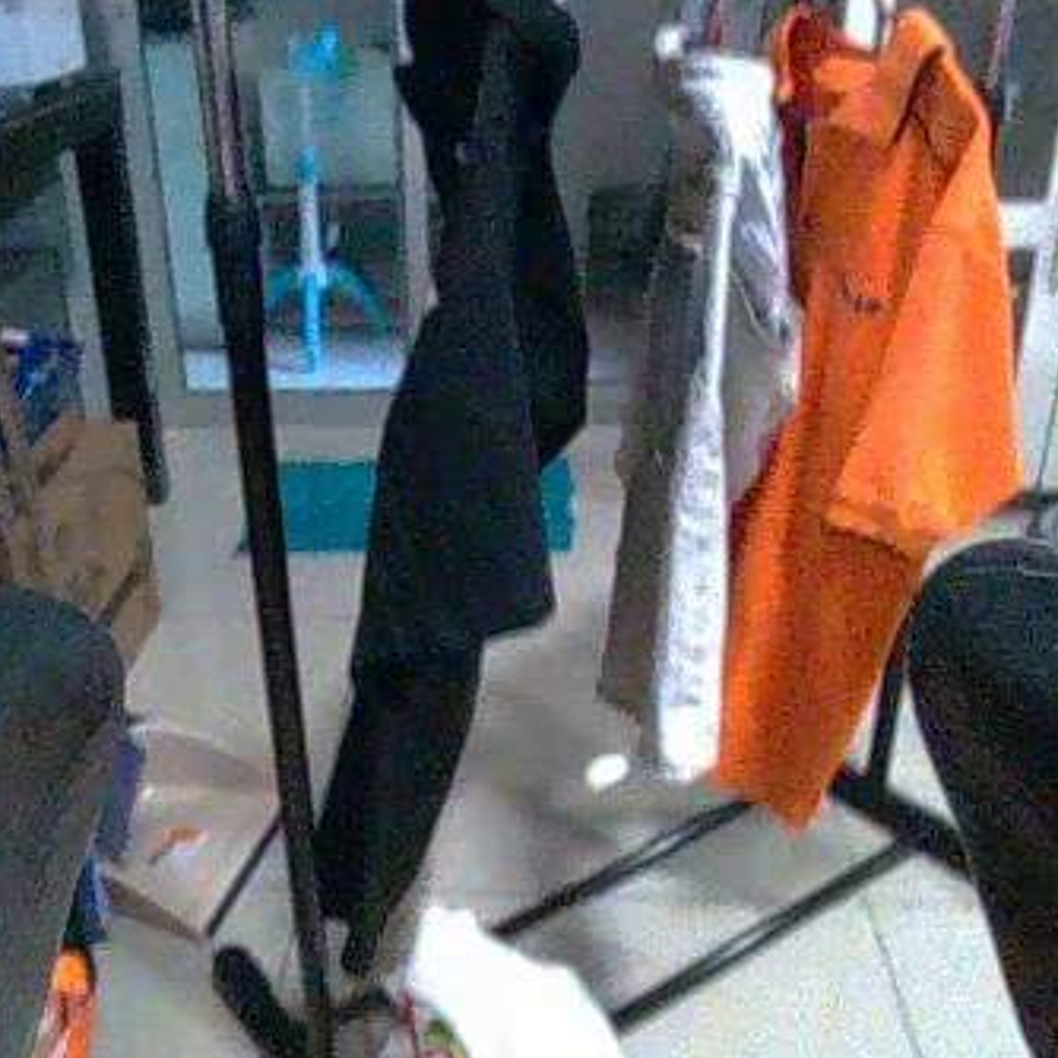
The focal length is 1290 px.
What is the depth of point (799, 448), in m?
0.934
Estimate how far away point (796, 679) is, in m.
1.027
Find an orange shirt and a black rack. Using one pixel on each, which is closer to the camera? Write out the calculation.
Orange shirt: pixel (875, 394), depth ≈ 83.3 cm
Black rack: pixel (248, 426), depth ≈ 75.0 cm
Depths: 75.0 < 83.3
Closer: black rack
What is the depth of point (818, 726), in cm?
102.5
